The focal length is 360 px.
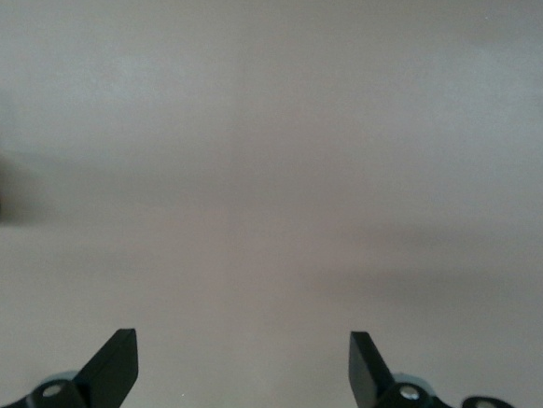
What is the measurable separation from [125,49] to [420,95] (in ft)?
1.461

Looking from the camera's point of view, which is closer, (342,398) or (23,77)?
(23,77)

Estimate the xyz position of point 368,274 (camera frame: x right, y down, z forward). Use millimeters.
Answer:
(160, 118, 596)

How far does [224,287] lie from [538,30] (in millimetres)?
613

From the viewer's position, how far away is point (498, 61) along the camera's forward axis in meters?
0.530

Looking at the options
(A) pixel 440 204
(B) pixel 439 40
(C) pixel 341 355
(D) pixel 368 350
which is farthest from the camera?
(C) pixel 341 355

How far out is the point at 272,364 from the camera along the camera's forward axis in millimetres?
631

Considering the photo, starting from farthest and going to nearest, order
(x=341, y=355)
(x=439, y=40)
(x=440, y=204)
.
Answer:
1. (x=341, y=355)
2. (x=440, y=204)
3. (x=439, y=40)

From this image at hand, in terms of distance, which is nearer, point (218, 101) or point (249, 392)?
point (218, 101)

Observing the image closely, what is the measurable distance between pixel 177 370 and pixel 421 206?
0.503 metres

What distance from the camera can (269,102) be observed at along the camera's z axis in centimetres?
54.6

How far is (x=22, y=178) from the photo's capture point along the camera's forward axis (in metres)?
0.575

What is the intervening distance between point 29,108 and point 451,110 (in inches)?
25.41

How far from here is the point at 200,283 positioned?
1.981 ft

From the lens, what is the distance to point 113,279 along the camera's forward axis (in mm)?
605

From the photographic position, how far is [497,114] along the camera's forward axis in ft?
1.786

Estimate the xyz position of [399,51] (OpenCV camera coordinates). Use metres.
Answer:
(0.188, -0.223, 0.530)

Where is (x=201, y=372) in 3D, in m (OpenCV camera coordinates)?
(-0.126, 0.301, 0.637)

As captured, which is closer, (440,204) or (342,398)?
(440,204)

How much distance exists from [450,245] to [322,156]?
25.5cm

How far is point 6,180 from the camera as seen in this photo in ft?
1.888

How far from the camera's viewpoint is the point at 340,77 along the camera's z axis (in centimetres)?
53.8

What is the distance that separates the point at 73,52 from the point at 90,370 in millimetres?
558
